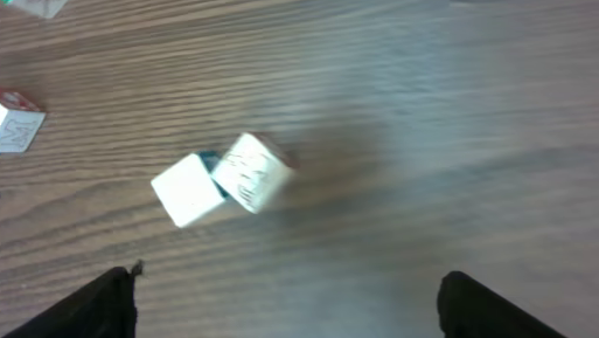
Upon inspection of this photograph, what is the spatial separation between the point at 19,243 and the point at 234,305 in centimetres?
15.2

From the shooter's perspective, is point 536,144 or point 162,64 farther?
point 162,64

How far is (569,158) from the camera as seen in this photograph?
195 millimetres

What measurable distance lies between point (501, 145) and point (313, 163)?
0.101 meters

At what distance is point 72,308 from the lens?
2.84 inches

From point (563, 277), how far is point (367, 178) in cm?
11.3

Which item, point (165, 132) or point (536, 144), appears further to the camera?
point (165, 132)

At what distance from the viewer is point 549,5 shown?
0.191 metres

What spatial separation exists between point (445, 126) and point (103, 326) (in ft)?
0.593

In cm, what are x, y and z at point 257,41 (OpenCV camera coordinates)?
(-2.4, -7.4, 21.6)

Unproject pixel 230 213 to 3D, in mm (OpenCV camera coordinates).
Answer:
(-41, 26, 226)

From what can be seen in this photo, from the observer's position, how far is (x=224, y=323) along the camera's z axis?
0.758 ft

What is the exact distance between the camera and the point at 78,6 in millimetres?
232

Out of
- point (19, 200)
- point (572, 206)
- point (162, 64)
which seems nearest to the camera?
point (572, 206)

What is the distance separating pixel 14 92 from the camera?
235 mm

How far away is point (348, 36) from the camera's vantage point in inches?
8.19

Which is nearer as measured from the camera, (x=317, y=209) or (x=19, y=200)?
(x=317, y=209)

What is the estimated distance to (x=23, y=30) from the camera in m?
0.240

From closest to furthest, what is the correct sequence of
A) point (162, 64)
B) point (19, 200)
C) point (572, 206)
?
point (572, 206)
point (162, 64)
point (19, 200)

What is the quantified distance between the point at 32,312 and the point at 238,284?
145mm

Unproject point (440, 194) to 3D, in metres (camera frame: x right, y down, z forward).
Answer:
(0.077, 0.014, 0.206)

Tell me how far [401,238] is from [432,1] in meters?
0.129

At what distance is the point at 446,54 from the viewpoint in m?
0.201
